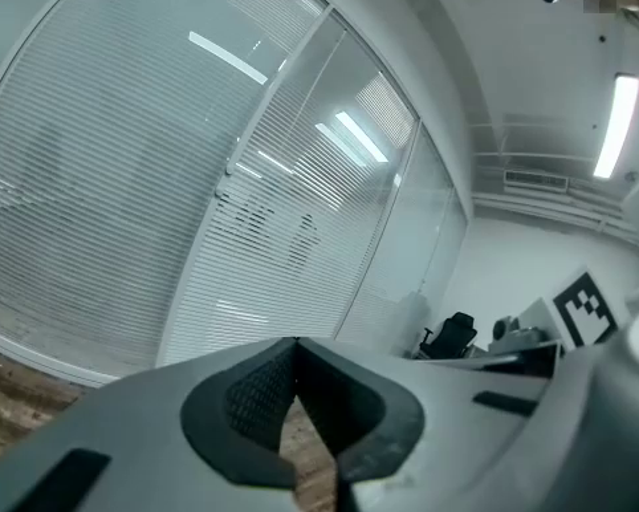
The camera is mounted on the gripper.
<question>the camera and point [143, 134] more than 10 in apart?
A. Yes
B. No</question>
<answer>A.</answer>
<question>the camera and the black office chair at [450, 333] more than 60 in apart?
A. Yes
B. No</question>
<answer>A.</answer>
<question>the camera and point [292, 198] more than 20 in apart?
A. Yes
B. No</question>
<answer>A.</answer>
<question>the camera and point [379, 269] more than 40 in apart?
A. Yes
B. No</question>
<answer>A.</answer>
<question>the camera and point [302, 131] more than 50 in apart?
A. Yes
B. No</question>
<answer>B.</answer>
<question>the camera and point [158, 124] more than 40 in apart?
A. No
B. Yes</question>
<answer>A.</answer>
